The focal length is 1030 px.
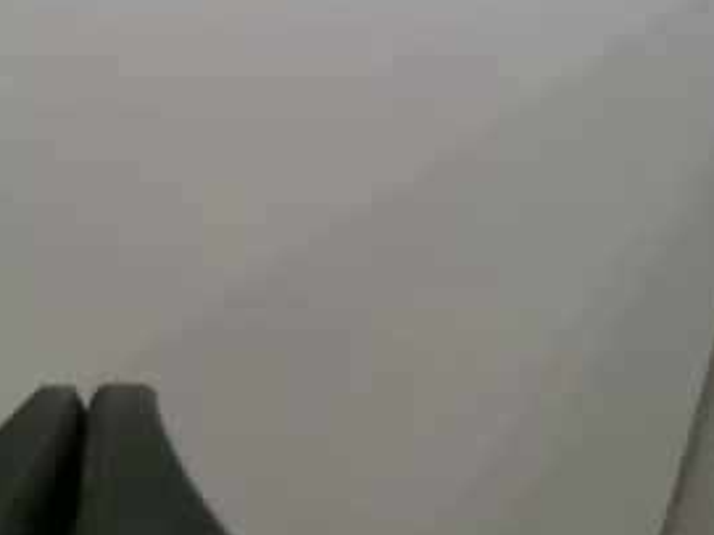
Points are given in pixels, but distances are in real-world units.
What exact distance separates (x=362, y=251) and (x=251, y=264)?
5.0cm

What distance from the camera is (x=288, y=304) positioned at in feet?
1.479

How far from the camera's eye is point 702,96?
1.566 feet

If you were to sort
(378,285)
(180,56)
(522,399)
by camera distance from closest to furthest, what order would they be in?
(180,56) → (378,285) → (522,399)

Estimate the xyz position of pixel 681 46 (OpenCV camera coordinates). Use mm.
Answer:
(140, -98, 461)

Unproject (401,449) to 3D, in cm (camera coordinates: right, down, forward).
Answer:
(2.0, 8.6, 50.8)

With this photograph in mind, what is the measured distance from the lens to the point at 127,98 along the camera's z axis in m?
0.385

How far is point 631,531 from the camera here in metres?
0.588

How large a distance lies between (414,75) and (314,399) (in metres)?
0.156

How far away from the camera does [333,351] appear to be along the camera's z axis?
47.0 centimetres

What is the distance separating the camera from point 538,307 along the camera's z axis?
0.499 metres

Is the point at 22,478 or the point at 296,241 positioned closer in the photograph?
the point at 22,478

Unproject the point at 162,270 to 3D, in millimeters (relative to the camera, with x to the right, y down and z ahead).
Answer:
(-81, 1, 422)

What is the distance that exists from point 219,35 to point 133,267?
10.3 cm

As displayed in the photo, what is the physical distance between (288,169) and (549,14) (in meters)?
0.127

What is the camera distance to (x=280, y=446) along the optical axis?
483 millimetres

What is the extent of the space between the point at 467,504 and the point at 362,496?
59mm

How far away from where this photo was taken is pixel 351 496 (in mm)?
511

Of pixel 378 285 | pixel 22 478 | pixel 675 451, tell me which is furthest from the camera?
pixel 675 451

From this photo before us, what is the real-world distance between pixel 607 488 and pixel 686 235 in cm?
14.4

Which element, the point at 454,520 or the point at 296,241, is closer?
the point at 296,241

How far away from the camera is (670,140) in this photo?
1.584 ft

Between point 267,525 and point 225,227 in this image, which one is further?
point 267,525
